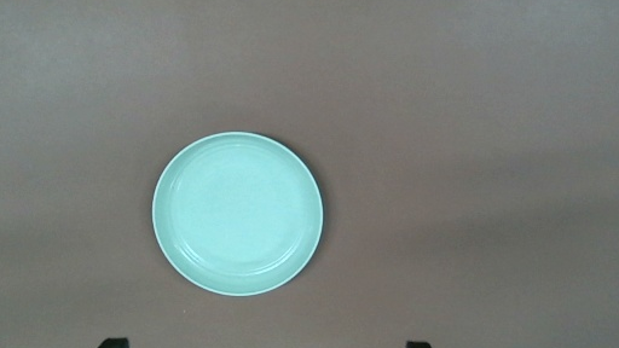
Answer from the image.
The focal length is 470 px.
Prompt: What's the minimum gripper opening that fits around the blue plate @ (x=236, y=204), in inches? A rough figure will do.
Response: 8

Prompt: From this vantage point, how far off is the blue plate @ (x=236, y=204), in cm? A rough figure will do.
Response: 56

